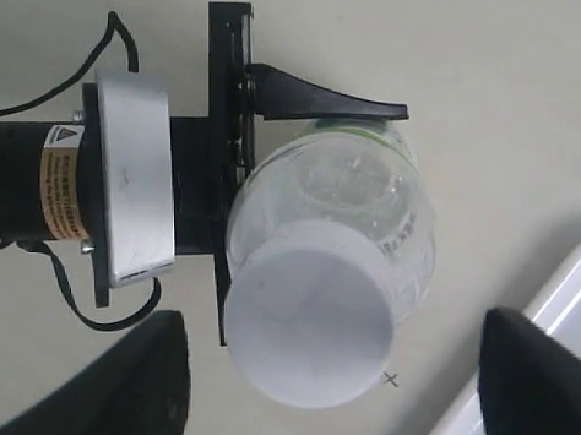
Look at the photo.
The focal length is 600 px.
(1) For my depth test, please say which of the spot at pixel [542, 101] and the spot at pixel [115, 418] is the farther object.
Solution: spot at pixel [542, 101]
(2) For my depth test, please say which of the spot at pixel [331, 235] and the spot at pixel [212, 363] is the farther object.
Solution: spot at pixel [212, 363]
(3) depth from camera for the spot at pixel [443, 327]
Report lengths in inches. Digits only.
Solution: 13.1
(4) please estimate depth for the spot at pixel [476, 25]
Report lengths in inches. Digits only.
Solution: 13.6
(5) How far off is the spot at pixel [542, 140] from whoever took this picture in inches? Digits only.
Solution: 12.7
